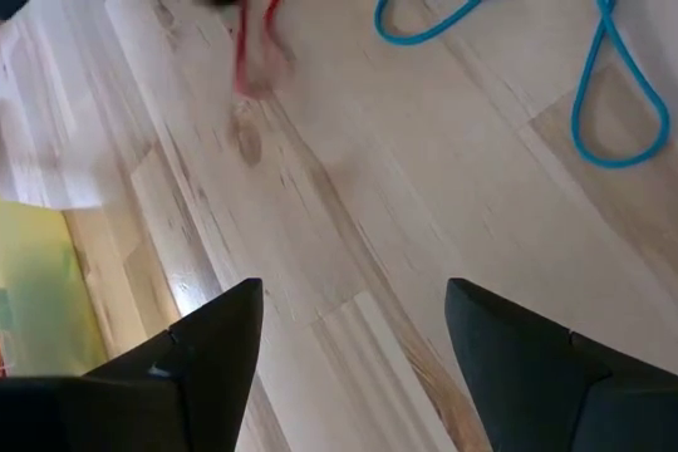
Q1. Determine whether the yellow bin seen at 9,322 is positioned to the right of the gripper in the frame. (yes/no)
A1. no

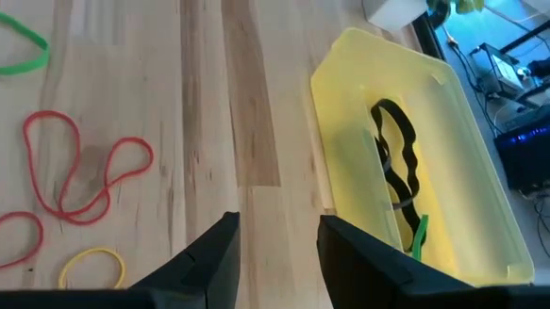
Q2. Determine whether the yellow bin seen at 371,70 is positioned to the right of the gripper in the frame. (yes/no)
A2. yes

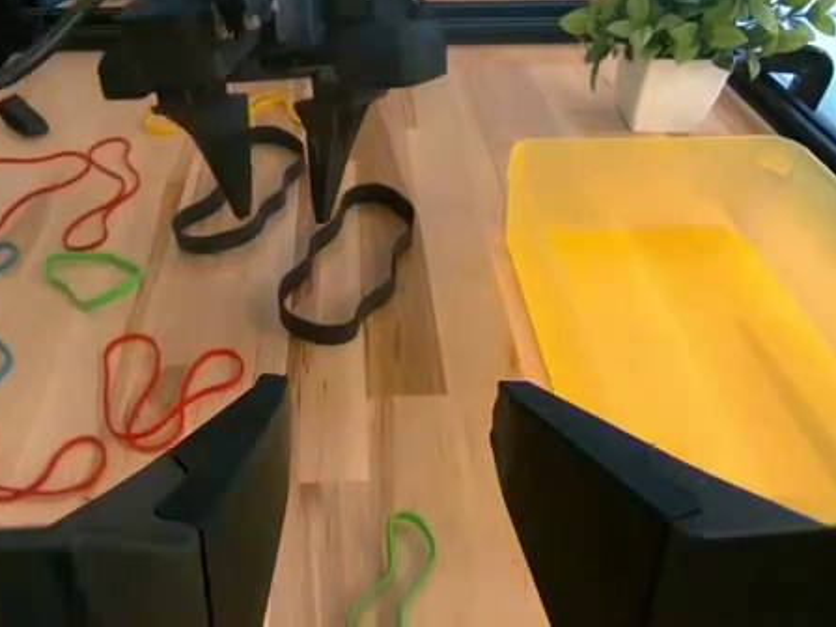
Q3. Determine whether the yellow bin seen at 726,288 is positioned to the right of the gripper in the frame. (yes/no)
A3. yes

